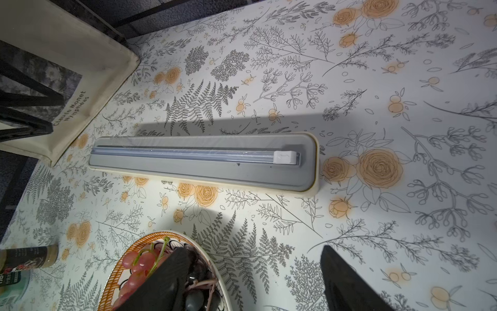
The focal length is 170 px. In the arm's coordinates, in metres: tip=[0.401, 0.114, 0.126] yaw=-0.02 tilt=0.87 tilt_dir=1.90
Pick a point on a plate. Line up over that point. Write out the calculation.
Plate: pixel (178, 240)
Going straight down, the gripper lands at: (290, 239)
Error right in the image ~ -0.133 m
Error up in the image ~ -0.004 m
Image right, in the arm's axes = (cos(yaw), sin(yaw)) = (cos(-0.02), sin(-0.02)) = (1.000, -0.020)
Image up, in the arm's axes = (-sin(yaw), cos(yaw)) = (0.020, 1.000)
Move = error right * image right + error up * image up = -0.133 * (1.000, -0.020) + (-0.004) * (0.020, 1.000) = (-0.133, -0.001) m
Target = tip + move = (0.401, 0.114) + (-0.133, -0.001) = (0.268, 0.113) m
Distance to move = sqrt((-0.133)**2 + (-0.001)**2) = 0.133 m
Lined up already (within 0.02 m)? 0.133 >= 0.02, so no
